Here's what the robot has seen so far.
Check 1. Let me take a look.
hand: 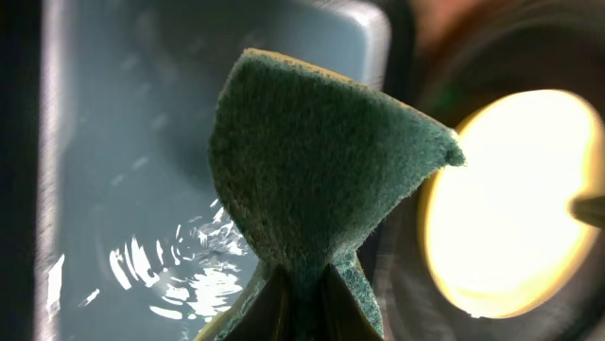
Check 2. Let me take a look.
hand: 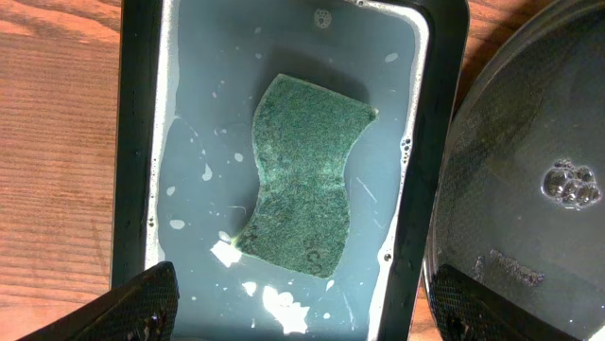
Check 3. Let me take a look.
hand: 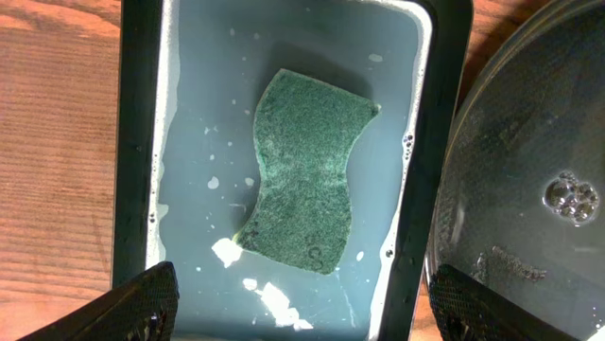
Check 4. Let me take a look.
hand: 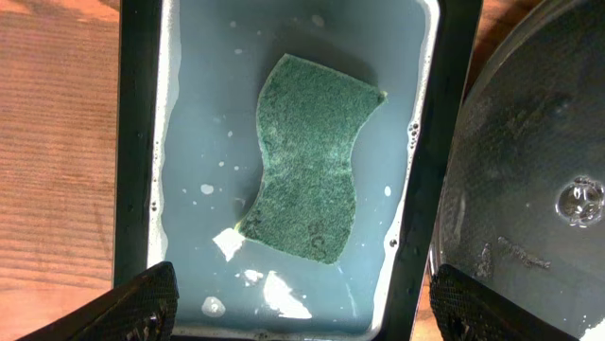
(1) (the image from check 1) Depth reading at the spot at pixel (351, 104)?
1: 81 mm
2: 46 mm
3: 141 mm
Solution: 1: 81 mm
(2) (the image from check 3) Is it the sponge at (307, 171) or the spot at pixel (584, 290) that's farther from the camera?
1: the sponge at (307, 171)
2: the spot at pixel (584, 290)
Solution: 2: the spot at pixel (584, 290)
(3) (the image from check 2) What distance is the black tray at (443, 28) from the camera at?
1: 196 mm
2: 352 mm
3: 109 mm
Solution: 1: 196 mm
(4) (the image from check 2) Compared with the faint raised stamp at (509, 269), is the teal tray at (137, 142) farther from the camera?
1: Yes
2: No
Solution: 2: No
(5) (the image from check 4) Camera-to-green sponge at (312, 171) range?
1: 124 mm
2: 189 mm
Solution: 2: 189 mm
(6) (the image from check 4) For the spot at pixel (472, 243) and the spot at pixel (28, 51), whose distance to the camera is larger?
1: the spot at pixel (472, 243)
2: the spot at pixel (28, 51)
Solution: 1: the spot at pixel (472, 243)
